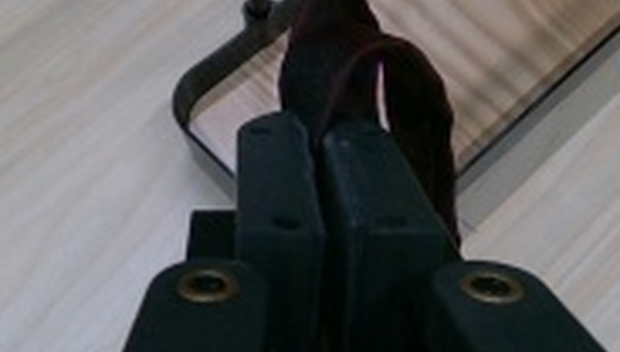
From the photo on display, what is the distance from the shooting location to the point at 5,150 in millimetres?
299

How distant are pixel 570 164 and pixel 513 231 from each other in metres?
0.037

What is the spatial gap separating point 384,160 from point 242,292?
3.4 cm

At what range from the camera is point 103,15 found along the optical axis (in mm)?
326

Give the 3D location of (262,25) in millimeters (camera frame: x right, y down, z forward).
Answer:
(-19, -60, 292)

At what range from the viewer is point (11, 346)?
0.868 feet

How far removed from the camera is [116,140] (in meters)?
0.300

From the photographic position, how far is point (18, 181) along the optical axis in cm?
29.3

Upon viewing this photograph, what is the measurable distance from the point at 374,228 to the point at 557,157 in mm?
228

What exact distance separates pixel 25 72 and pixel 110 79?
39mm

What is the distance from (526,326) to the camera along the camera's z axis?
0.234 feet

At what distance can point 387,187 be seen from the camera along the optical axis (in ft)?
0.307

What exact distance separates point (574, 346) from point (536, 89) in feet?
0.791

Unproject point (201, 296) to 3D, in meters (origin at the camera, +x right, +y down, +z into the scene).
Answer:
(-0.011, 0.012, 0.075)

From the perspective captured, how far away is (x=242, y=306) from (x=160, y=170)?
0.747 feet

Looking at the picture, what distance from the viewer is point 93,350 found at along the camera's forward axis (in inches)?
10.39

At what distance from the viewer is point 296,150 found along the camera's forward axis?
10.8 centimetres

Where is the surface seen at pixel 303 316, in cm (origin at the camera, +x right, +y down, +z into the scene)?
(-0.1, 1.6, 8.6)
